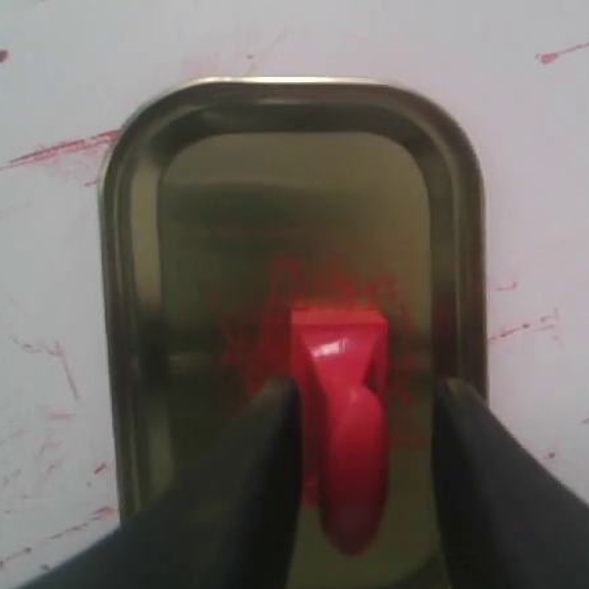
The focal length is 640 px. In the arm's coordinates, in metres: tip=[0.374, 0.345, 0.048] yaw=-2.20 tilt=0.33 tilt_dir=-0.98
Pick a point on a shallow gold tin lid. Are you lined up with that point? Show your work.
Shallow gold tin lid: pixel (454, 194)
Where the gripper would land: (362, 454)
Error right in the picture ≈ 0.027 m
Error up in the picture ≈ 0.053 m
Picture right, in the arm's axes = (cos(yaw), sin(yaw)) = (cos(-2.20), sin(-2.20)) = (-0.589, -0.808)
Picture up, in the arm's axes = (-sin(yaw), cos(yaw)) = (0.808, -0.589)
Move = error right × picture right + error up × picture up = 0.027 × (-0.589, -0.808) + 0.053 × (0.808, -0.589) = (0.027, -0.053) m
Target = tip + move = (0.374, 0.345) + (0.027, -0.053) = (0.401, 0.292) m
Distance to move = √(0.027² + (-0.053)²) = 0.059 m
Lined up (within 0.02 m)? 0.059 ≥ 0.02, so no
